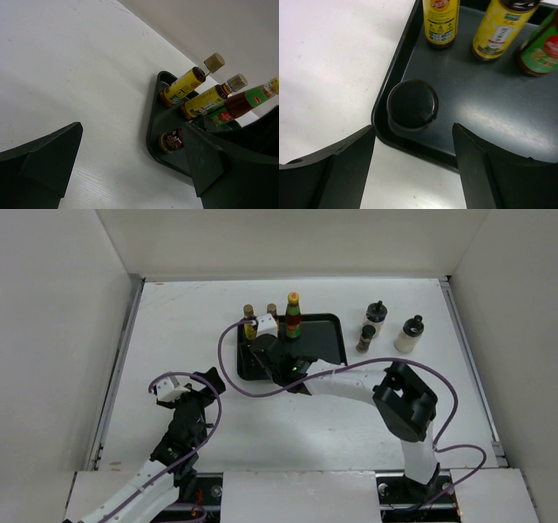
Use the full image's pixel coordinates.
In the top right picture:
Prompt: Width of the short dark jar at (x=412, y=104) greater than 3 cm?
A) No
B) Yes
Response: B

Prompt: Camera-to-short dark jar at (x=412, y=104) range?
A) 49.4 cm
B) 25.7 cm
C) 13.4 cm
Response: C

